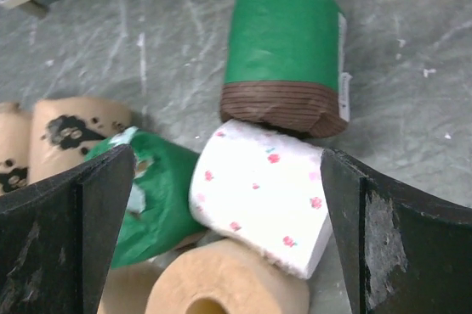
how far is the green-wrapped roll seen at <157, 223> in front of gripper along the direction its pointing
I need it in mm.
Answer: 22 millimetres
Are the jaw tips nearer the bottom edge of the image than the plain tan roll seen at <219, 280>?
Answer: No
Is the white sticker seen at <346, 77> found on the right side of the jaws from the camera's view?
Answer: Yes
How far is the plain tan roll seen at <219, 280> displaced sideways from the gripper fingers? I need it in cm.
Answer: Left 1.2 centimetres
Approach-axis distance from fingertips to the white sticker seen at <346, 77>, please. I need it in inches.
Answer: 5.7 inches
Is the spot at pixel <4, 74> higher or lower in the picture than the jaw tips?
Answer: Higher
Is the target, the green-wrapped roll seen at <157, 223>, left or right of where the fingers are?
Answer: Left
